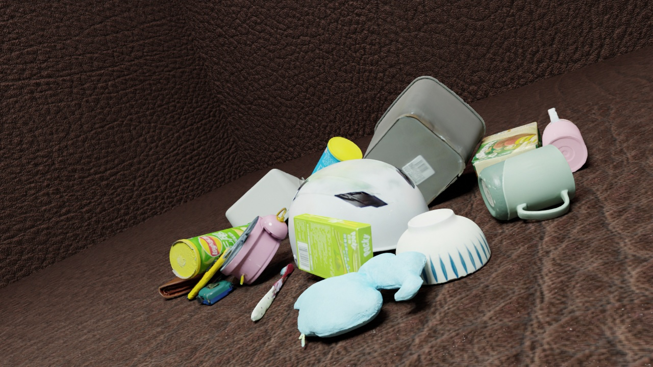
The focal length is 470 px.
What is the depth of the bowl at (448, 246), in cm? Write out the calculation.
Opposite edges: (395, 248), (490, 248)
Real size ≈ 11.9 cm
Size in the image = 490 - 395 = 95 px
Depth = focal length · real size / size in the image = 470 · 11.9 / 95 = 58.9 cm
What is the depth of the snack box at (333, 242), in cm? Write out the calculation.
Opposite edges: (295, 247), (372, 247)
Real size ≈ 10.8 cm
Size in the image = 372 - 295 = 77 px
Depth = focal length · real size / size in the image = 470 · 10.8 / 77 = 65.9 cm
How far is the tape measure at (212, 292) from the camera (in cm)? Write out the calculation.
Opposite edges: (199, 302), (230, 281)
Real size ≈ 6.5 cm
Size in the image = √((230 - 199)² + (302 - 281)²) = 37 px
Depth = focal length · real size / size in the image = 470 · 6.5 / 37 = 82.6 cm
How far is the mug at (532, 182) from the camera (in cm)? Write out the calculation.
Opposite edges: (477, 182), (574, 182)
Real size ≈ 13.5 cm
Size in the image = 574 - 477 = 97 px
Depth = focal length · real size / size in the image = 470 · 13.5 / 97 = 65.4 cm
